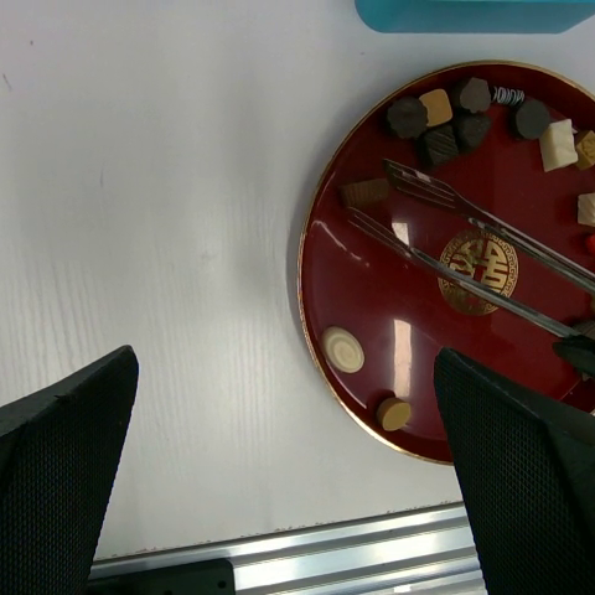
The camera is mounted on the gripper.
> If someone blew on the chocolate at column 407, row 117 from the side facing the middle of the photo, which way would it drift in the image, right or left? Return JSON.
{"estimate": "right"}
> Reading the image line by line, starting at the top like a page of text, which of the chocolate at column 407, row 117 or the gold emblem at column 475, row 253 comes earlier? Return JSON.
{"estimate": "the chocolate"}
